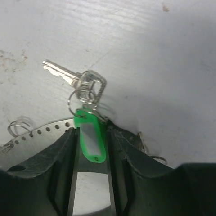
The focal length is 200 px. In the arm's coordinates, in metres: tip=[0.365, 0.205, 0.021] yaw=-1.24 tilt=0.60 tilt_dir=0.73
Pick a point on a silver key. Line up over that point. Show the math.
Silver key: at (75, 78)
Where the gripper would land: (95, 127)
Gap right in the picture ≈ -0.017 m
Gap up in the picture ≈ 0.037 m
Picture right, in the arm's axes = (cos(yaw), sin(yaw)) = (cos(-1.24), sin(-1.24)) = (0.325, -0.946)
Picture up, in the arm's axes = (-sin(yaw), cos(yaw)) = (0.946, 0.325)
Move = gap right · picture right + gap up · picture up = -0.017 · (0.325, -0.946) + 0.037 · (0.946, 0.325) = (0.029, 0.028) m
New position = tip + move = (0.365, 0.205) + (0.029, 0.028) = (0.394, 0.233) m
Distance to move = √(0.029² + 0.028²) = 0.040 m
Lined up before moving (within 0.02 m)? 0.040 ≥ 0.02, so no
